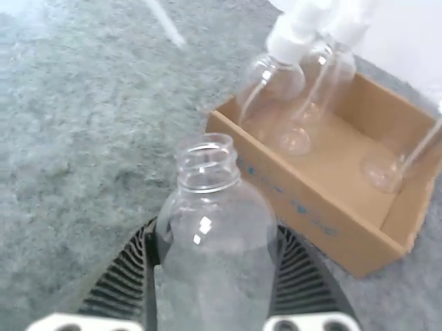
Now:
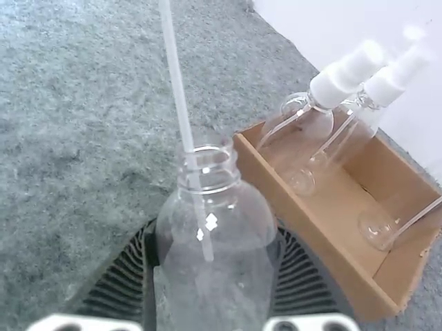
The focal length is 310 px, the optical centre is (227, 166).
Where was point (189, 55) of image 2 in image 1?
[160, 41]
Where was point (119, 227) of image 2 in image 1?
[121, 226]
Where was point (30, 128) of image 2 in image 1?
[19, 154]
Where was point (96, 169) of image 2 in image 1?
[89, 177]
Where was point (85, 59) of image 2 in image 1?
[57, 73]
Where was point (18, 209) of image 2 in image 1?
[26, 231]
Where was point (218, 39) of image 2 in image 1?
[186, 16]
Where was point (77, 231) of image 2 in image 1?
[84, 239]
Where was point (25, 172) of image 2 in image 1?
[24, 195]
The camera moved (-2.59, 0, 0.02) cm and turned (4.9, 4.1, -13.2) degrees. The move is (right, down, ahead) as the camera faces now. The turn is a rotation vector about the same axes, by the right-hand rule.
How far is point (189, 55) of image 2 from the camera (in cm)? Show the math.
Match in image 1: (160, 41)
Lens distortion: small
With the camera's turn undone = (160, 41) rotated by (-4.9, -4.1, 13.2) degrees = (166, 55)
Disparity in x = 166 - 189 = -23 px
Pixels from centre = 166 - 227 = -61 px
Depth = (focal length * move right - pixels from centre * move ahead) / disparity = (310 * (-2.59) - (-61) * 0.02) / (-23) = (-802.9 - (-1.22)) / (-23) = -801.68 / (-23) = 34.9 cm
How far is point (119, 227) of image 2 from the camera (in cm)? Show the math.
Match in image 1: (121, 226)
Lens distortion: small
With the camera's turn undone = (121, 226) rotated by (-4.9, -4.1, 13.2) degrees = (79, 226)
Disparity in x = 79 - 119 = -40 px
Pixels from centre = 79 - 227 = -148 px
Depth = (focal length * move right - pixels from centre * move ahead) / disparity = (310 * (-2.59) - (-148) * 0.02) / (-40) = (-802.9 - (-2.96)) / (-40) = -799.94 / (-40) = 20.0 cm
